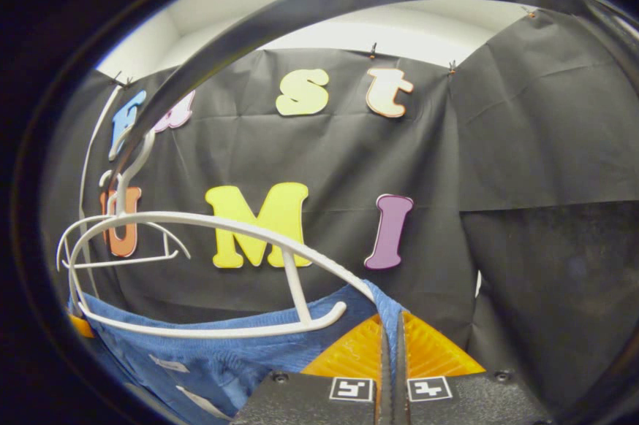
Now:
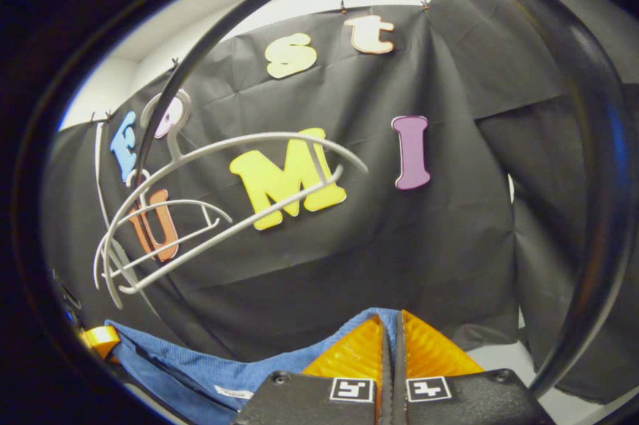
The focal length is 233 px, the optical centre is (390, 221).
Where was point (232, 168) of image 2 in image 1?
[208, 196]
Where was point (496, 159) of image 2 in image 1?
[470, 255]
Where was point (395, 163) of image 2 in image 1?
[369, 241]
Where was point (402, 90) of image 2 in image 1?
[398, 164]
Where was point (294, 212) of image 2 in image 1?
[256, 261]
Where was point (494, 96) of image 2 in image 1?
[488, 189]
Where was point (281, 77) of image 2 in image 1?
[286, 114]
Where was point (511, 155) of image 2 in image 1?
[487, 254]
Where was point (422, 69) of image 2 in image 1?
[425, 144]
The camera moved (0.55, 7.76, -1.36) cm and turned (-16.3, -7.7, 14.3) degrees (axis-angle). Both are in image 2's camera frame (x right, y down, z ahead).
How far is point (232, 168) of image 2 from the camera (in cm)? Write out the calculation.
Same point in image 1: (208, 196)
Lens distortion: too large to triangulate
Estimated depth ≈ 61.7 cm
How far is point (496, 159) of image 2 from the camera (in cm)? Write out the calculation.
Same point in image 1: (470, 255)
Lens distortion: too large to triangulate
Estimated depth ≈ 85.9 cm
